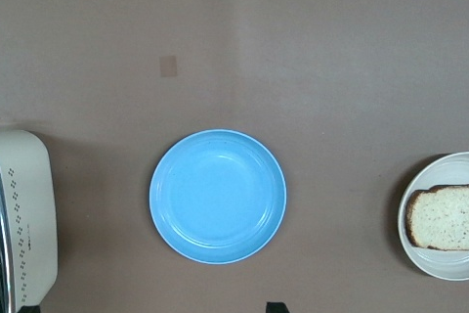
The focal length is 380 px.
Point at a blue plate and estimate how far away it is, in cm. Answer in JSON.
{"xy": [218, 196], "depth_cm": 56.0}
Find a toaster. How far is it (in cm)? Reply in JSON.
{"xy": [16, 214], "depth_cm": 40.7}
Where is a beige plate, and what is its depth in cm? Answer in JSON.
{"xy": [443, 266], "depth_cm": 57.8}
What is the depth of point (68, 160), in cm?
55.3
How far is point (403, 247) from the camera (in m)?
0.563
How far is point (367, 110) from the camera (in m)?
0.557
